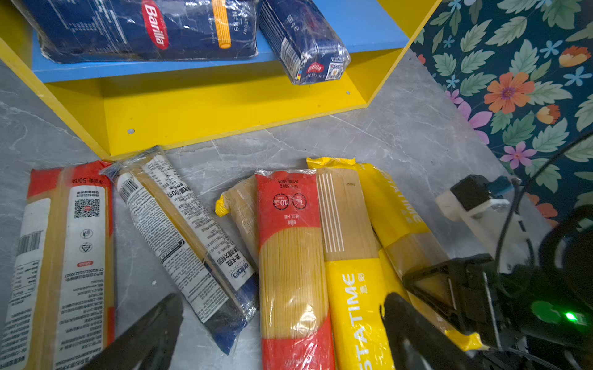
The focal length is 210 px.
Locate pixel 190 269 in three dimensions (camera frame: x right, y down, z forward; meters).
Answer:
(-0.113, 0.093, 0.249)

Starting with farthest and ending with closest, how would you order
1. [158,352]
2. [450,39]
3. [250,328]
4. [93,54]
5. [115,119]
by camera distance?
[450,39] → [115,119] → [250,328] → [93,54] → [158,352]

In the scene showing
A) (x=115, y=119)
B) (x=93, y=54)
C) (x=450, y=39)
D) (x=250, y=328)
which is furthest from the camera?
(x=450, y=39)

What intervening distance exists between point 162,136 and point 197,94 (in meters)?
0.100

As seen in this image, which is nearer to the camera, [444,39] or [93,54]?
[93,54]

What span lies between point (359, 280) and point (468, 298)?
10.4 cm

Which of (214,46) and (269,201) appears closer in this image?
(214,46)

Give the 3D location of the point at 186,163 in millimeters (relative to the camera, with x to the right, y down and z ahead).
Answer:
(-159, -35, 334)

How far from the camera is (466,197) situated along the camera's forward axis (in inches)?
8.62

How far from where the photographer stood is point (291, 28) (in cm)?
22.4

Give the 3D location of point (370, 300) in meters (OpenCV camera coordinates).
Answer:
(0.105, 0.130, 0.254)

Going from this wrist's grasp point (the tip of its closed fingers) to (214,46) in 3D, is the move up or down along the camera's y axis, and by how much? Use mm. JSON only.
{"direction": "up", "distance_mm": 189}

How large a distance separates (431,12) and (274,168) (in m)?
0.329

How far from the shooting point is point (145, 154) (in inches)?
11.68

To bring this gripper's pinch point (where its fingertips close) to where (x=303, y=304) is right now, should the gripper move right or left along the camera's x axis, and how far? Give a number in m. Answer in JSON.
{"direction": "right", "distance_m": 0.022}

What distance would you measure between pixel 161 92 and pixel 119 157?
128mm

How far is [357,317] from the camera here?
0.794ft

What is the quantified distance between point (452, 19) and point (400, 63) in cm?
17.3

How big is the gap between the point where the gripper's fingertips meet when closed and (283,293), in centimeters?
15.7

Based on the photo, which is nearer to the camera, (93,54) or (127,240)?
(93,54)

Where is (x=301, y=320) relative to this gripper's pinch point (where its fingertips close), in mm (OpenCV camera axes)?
(19, 87, 134)

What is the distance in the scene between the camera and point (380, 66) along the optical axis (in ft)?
1.335

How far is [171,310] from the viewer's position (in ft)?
0.276

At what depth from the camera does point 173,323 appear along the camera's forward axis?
0.085 m

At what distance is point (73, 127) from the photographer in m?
0.244

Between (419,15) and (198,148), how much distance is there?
0.406 meters

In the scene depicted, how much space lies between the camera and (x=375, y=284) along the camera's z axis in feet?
0.865
